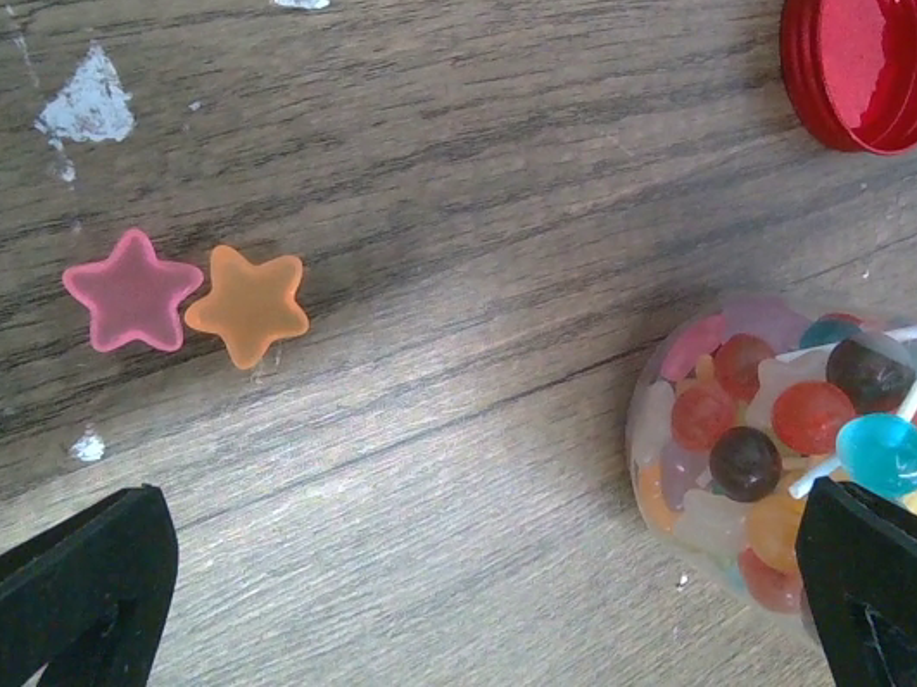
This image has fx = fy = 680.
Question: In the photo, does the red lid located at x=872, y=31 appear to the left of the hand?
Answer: No

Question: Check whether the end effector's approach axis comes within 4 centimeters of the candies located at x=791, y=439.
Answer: No

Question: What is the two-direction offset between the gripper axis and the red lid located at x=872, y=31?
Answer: 4.5 inches right, then 2.1 inches up

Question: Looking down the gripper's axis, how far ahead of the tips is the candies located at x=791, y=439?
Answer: 1.4 inches

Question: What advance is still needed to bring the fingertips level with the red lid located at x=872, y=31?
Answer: 5.5 inches

